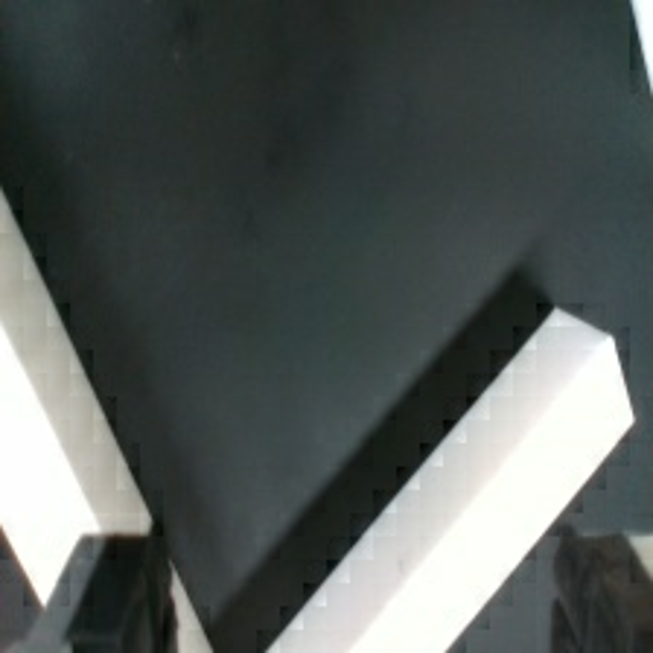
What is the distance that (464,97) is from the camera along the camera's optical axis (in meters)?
0.167

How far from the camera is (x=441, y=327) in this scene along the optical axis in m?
0.176

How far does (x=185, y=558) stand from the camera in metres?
0.168

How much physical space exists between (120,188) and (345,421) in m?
0.090

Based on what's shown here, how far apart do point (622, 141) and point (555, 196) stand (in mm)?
30

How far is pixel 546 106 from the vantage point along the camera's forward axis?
0.569ft

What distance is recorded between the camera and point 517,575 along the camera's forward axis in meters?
0.194

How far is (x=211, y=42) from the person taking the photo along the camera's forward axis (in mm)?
150

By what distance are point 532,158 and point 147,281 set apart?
142 mm

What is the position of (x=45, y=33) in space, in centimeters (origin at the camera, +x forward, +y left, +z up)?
(14.2, 8.8, 5.0)

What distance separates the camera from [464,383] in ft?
0.590

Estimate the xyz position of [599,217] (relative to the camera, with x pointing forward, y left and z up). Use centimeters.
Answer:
(18.2, -10.6, 2.3)

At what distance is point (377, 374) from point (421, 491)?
30 mm

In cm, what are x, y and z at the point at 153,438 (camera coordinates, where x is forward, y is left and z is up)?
(16.1, 6.2, -2.3)

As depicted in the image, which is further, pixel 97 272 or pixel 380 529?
pixel 380 529

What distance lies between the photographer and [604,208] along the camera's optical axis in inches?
7.18

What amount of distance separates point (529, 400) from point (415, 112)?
70 millimetres

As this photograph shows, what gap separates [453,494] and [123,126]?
130 millimetres

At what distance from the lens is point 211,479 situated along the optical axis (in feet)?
0.546
